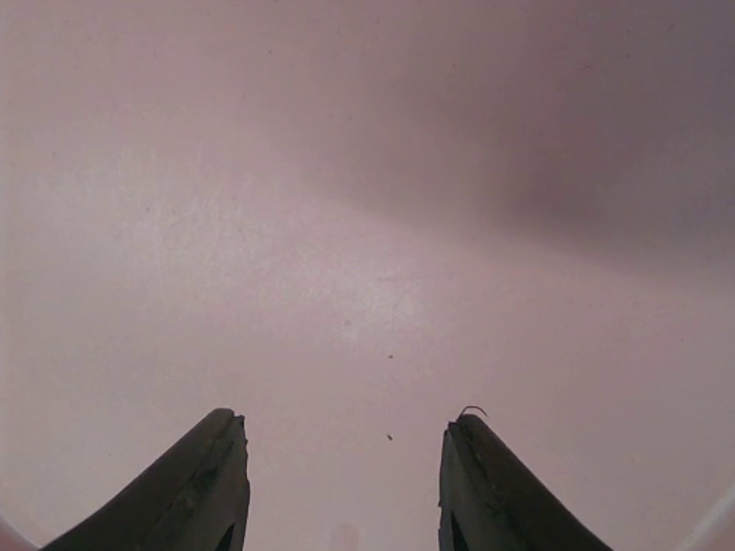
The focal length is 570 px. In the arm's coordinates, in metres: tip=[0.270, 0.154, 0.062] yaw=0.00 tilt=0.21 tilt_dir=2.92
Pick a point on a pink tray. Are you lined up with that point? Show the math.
Pink tray: at (344, 168)
Going straight down, the gripper lands at: (392, 305)
Gap right in the image ≈ -0.012 m
Gap up in the image ≈ 0.034 m
Image right, in the arm's axes = (cos(yaw), sin(yaw)) = (cos(0.00), sin(0.00)) = (1.000, 0.000)
Image up, in the arm's axes = (-sin(yaw), cos(yaw)) = (0.000, 1.000)
Move = gap right × image right + gap up × image up = -0.012 × (1.000, 0.000) + 0.034 × (0.000, 1.000) = (-0.012, 0.034) m
New position = tip + move = (0.270, 0.154) + (-0.012, 0.034) = (0.258, 0.188) m
Distance to move = √((-0.012)² + 0.034²) = 0.036 m
Lined up (within 0.02 m)? 0.036 ≥ 0.02, so no
